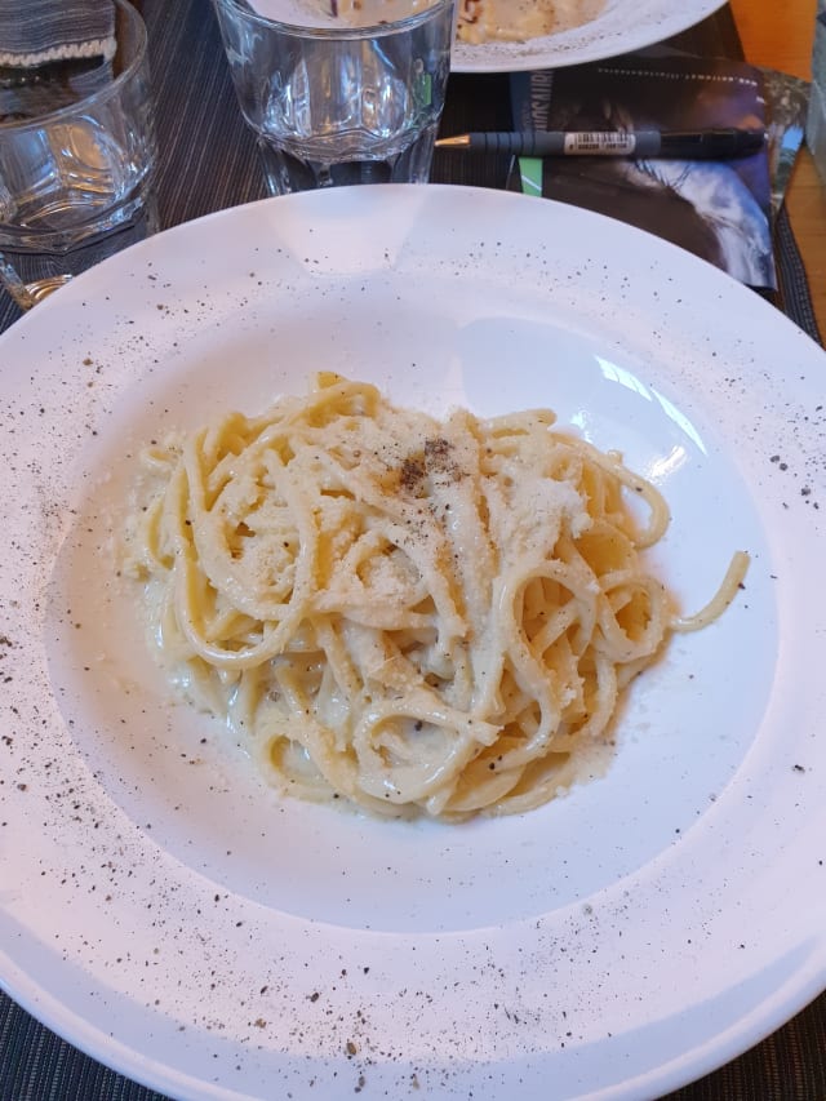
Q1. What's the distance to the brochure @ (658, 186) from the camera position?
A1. 522 mm

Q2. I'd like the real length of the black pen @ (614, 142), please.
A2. 140 mm

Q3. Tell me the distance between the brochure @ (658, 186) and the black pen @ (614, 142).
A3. 28 mm

